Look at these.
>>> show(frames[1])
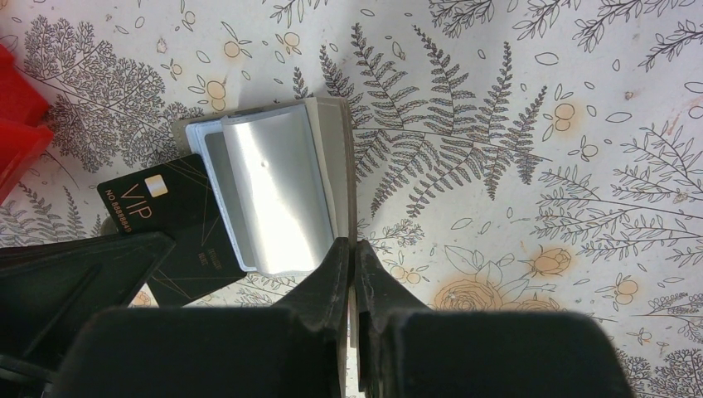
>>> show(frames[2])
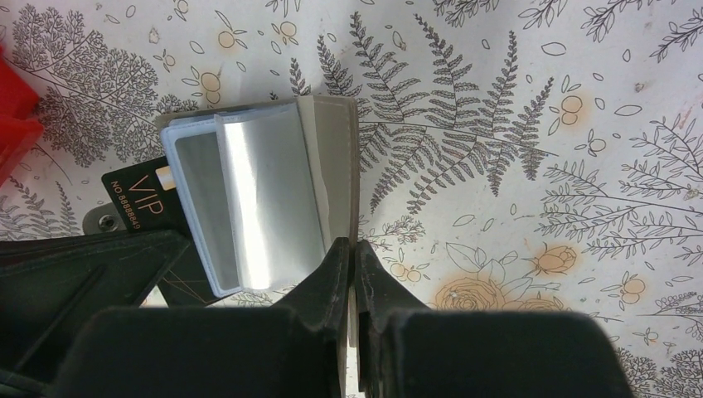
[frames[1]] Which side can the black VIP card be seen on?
left

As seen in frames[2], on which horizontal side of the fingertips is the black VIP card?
left

